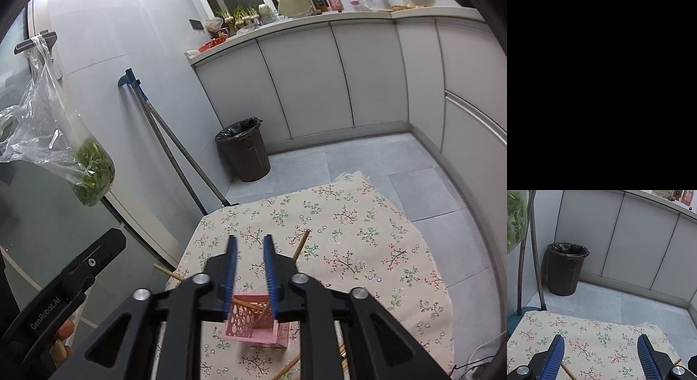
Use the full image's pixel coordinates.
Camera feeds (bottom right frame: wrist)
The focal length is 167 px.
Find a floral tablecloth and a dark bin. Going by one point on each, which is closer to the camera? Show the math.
Floral tablecloth: at (596, 345), depth ≈ 48.4 cm
Dark bin: at (565, 268), depth ≈ 99.6 cm
Comparison: 48.4 < 99.6
Answer: floral tablecloth
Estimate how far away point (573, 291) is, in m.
1.17
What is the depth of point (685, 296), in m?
1.33
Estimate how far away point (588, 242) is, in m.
1.15
